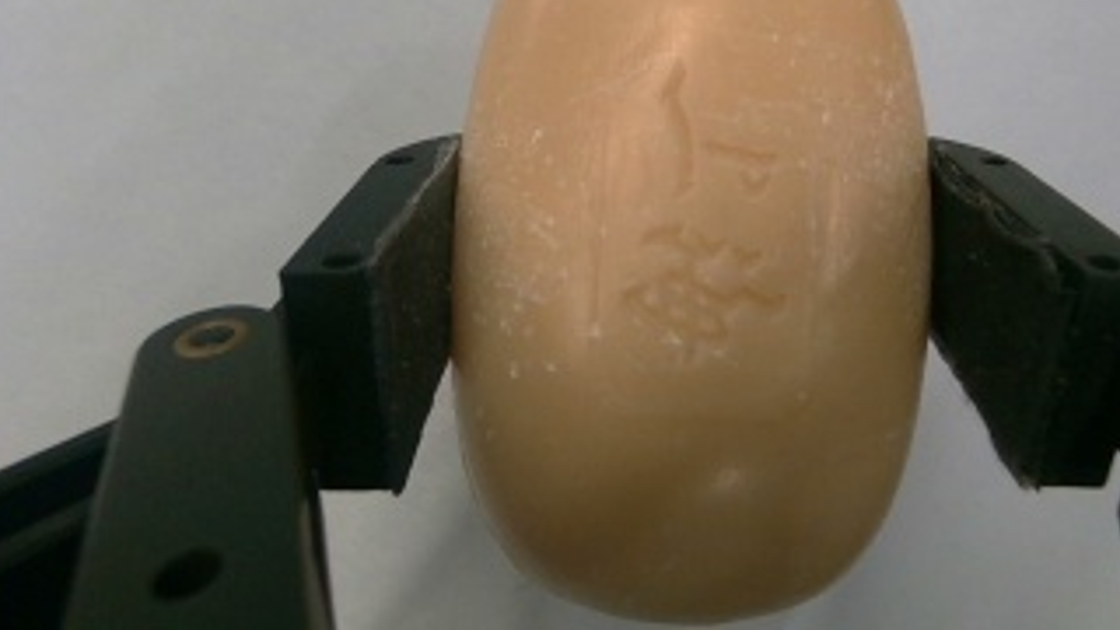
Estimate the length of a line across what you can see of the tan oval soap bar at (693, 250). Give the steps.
Physical size ≈ 5.3 cm
Endpoints: (456, 250), (925, 250)
Apparent size = 925 − 456 = 469 px
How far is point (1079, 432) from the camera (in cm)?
7.4
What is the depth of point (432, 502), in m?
0.133
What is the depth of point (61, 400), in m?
0.133
